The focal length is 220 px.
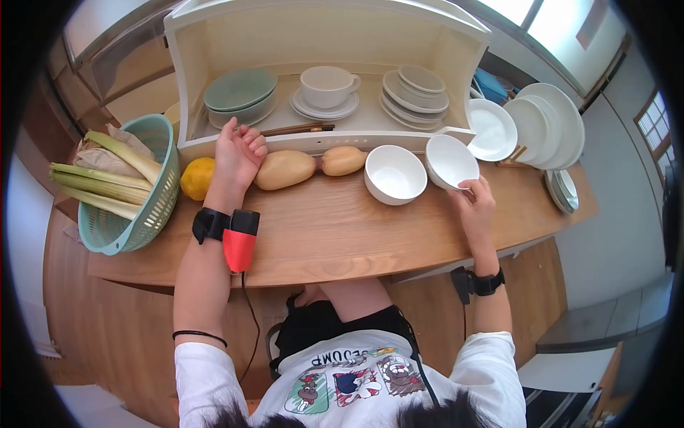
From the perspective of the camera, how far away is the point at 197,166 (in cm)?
27.8

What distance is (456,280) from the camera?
35.2 centimetres

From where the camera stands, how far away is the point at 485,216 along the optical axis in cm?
29.2

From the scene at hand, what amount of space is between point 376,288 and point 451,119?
0.442m

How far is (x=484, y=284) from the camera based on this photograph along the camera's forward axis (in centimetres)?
30.1

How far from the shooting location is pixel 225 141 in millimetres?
254

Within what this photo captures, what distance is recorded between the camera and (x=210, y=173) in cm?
27.3

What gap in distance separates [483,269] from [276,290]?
2.929 ft

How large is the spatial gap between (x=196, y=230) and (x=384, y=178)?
1.005 ft

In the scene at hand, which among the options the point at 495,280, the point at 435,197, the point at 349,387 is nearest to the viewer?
the point at 349,387

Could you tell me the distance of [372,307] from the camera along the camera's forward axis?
19.20 inches

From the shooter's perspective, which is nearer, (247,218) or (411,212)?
(247,218)

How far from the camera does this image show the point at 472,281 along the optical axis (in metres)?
0.327

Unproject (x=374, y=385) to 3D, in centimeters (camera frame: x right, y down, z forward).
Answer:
(3.5, 20.2, 20.3)

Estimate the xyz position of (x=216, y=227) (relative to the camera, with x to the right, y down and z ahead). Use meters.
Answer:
(-0.166, 0.015, 0.248)

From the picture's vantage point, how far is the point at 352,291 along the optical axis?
50.5cm

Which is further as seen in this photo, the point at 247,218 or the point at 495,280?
the point at 495,280

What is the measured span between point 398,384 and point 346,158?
338 mm

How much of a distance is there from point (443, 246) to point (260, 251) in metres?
0.295

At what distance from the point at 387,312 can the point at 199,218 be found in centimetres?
66.6

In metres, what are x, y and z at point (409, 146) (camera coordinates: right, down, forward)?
(0.119, -0.128, 0.378)

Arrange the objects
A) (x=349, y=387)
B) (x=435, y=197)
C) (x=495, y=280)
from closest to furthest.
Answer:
(x=349, y=387) → (x=495, y=280) → (x=435, y=197)
